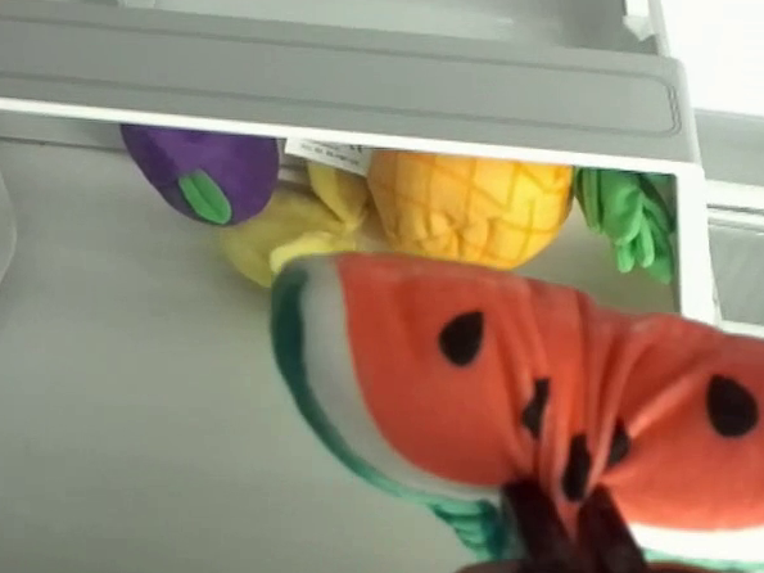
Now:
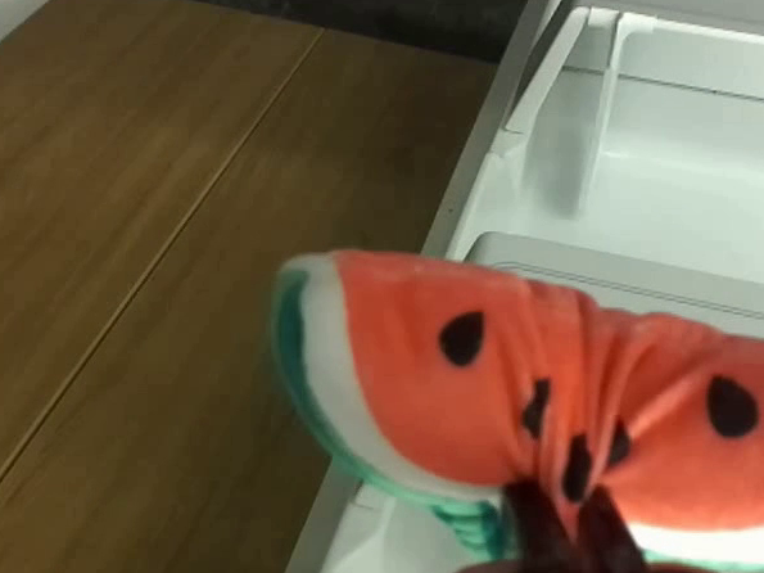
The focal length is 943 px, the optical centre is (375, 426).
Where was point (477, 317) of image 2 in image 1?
moved
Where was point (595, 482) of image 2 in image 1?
moved
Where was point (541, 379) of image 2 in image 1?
moved
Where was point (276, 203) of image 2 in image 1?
out of view
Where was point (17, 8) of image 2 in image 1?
out of view
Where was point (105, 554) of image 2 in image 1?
out of view
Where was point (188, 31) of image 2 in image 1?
out of view
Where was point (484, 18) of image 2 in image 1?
out of view
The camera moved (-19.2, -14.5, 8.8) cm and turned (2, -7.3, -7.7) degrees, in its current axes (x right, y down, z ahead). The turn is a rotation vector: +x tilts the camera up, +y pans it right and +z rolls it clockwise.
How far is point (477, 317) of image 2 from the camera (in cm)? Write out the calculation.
Same point in image 1: it moved, so can't triangulate
Estimated depth ≈ 16.6 cm
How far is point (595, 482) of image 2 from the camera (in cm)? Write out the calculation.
Same point in image 1: it moved, so can't triangulate
Estimated depth ≈ 16.0 cm
